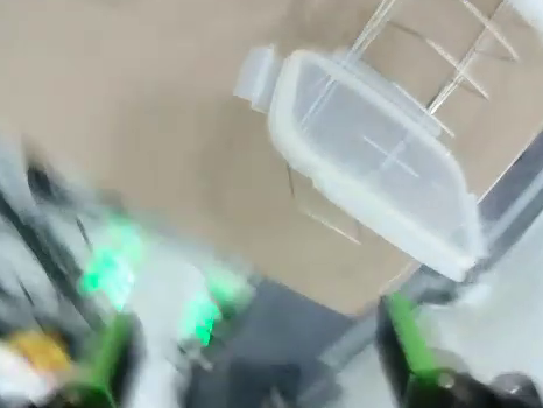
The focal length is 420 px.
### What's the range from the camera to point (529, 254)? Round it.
Roughly 1.30 m

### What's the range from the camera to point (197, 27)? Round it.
Roughly 0.33 m

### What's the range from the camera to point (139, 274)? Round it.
Roughly 0.61 m

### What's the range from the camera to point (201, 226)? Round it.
Roughly 0.44 m

